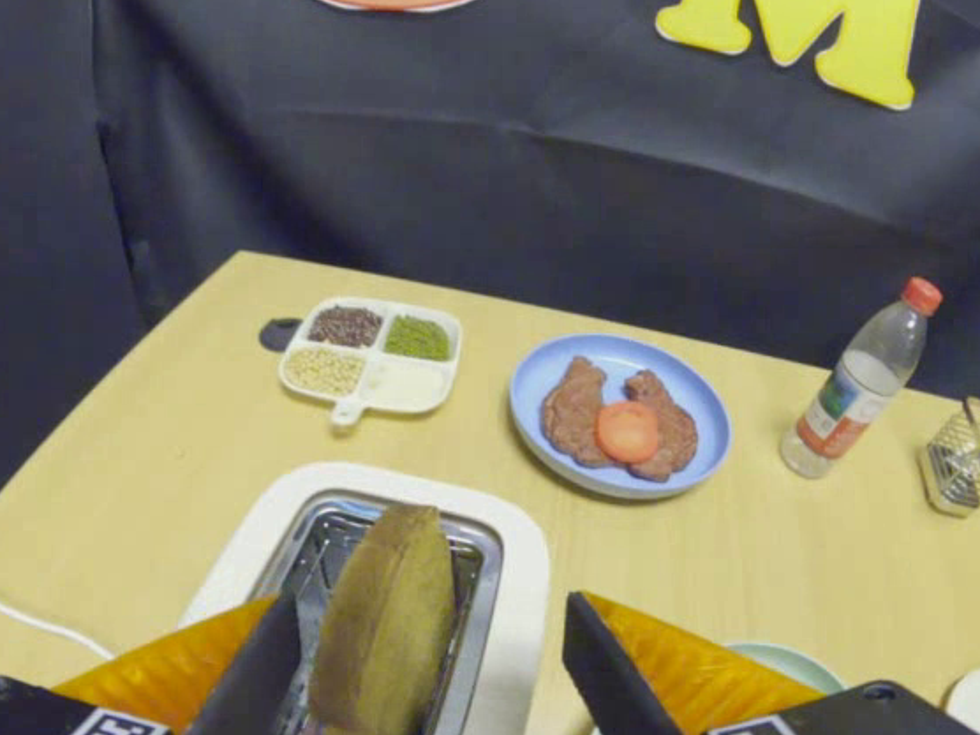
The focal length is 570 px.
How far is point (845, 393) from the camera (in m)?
0.402
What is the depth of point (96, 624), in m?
0.277
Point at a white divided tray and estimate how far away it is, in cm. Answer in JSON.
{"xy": [404, 385], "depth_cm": 49.3}
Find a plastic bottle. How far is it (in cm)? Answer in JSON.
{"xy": [882, 353], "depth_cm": 36.7}
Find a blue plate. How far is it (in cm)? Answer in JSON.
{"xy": [616, 353], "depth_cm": 55.9}
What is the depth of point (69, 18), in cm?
47.4
